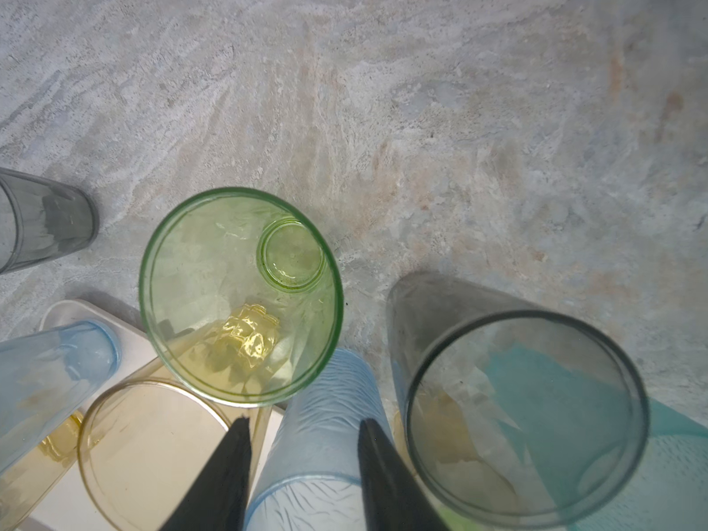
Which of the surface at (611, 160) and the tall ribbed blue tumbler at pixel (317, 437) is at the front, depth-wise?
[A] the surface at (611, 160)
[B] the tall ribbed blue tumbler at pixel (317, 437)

B

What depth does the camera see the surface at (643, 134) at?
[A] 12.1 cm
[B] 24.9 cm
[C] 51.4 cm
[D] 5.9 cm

B

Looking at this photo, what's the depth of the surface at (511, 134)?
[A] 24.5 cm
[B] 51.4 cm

A

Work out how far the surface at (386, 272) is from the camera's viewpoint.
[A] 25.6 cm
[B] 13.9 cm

A

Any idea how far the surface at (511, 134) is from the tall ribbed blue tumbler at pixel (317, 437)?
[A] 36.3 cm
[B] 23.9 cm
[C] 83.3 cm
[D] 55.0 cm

B

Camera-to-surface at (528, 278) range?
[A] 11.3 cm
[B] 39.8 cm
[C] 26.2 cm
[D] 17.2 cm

C

